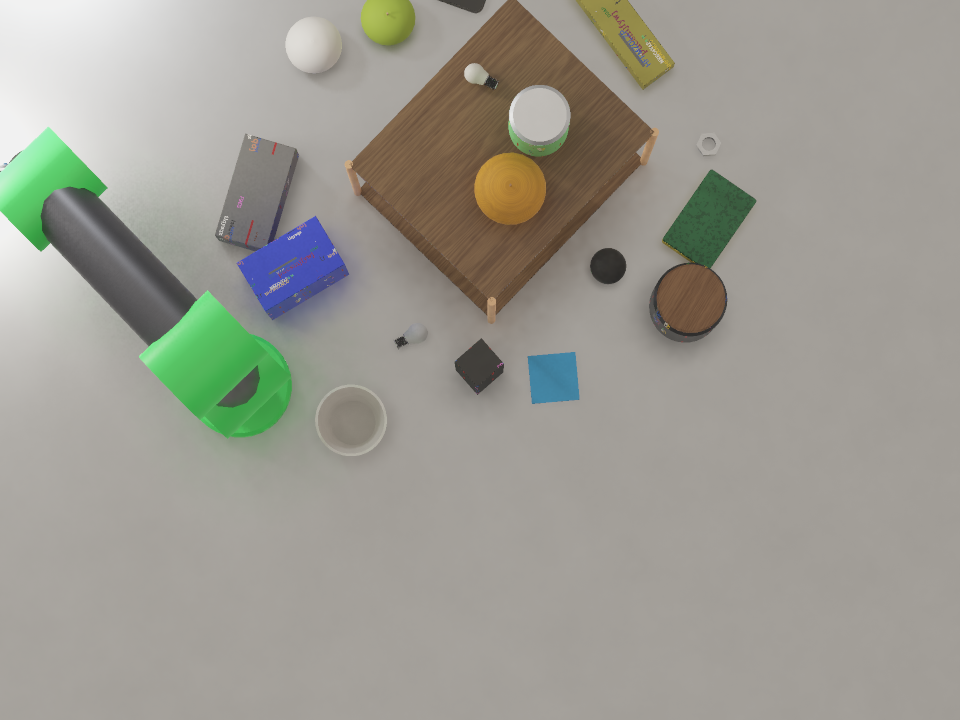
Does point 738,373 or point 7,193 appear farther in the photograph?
point 738,373

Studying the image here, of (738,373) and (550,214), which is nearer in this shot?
(550,214)

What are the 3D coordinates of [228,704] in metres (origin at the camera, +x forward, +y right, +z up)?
(4.837, -0.296, -0.405)

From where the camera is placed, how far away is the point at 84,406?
485.6 centimetres

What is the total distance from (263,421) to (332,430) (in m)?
0.086

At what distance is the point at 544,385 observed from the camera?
15.915 feet

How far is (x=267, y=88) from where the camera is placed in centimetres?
487.6

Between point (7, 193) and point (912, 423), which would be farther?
point (912, 423)

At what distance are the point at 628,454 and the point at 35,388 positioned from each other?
705mm

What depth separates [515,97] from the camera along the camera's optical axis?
14.529 ft

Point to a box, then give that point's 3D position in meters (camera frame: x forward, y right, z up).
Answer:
[257, 193], at (4.790, -0.259, 0.194)

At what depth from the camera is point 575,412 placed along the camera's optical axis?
4.855 metres

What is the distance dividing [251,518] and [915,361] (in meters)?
0.806

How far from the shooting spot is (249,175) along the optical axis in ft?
15.717

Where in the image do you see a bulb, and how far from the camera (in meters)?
(412, 335), 4.838 meters

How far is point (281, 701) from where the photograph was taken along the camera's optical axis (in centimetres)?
483.7

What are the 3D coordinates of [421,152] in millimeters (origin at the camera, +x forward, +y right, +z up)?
(4544, -65, 229)

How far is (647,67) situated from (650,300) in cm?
27.5

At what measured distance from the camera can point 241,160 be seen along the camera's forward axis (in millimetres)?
4792
